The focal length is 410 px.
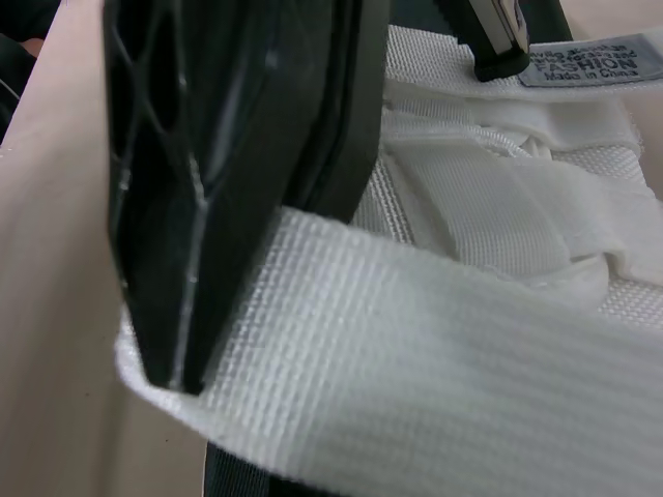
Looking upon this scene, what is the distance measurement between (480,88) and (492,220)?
1.67 inches

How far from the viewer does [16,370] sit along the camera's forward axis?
0.14 m

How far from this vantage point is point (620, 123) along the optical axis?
0.347 feet

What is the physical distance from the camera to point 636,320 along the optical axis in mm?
79

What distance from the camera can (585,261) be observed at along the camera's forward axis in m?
0.08

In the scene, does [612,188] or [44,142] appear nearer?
[612,188]

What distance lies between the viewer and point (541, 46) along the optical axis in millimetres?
113

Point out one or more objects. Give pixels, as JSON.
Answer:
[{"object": "broad white strap", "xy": [435, 353]}]

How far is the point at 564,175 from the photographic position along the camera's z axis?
93 millimetres

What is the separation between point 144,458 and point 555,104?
0.15 metres

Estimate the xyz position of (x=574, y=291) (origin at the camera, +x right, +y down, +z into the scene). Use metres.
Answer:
(0.045, 0.008, 0.074)

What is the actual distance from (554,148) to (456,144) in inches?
1.05

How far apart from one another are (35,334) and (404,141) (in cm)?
14.6

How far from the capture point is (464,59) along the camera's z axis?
4.32 inches

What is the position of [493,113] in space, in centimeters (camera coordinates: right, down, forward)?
(4.2, -3.4, 10.4)

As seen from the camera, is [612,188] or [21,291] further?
[21,291]

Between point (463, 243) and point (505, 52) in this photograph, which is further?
point (505, 52)

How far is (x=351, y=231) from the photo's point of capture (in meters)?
0.04
